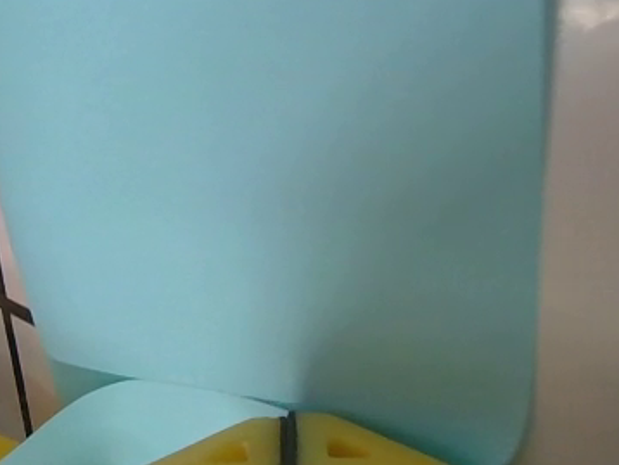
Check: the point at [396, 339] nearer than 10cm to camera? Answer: Yes.
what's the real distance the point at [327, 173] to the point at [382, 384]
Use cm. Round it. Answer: 3cm or so.
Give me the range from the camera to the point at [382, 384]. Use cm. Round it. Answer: Roughly 9cm.
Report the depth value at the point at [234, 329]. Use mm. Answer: Roughly 100mm.
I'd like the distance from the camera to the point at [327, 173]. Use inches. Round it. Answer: Somewhere near 3in.
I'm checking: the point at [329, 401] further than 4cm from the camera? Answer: Yes.
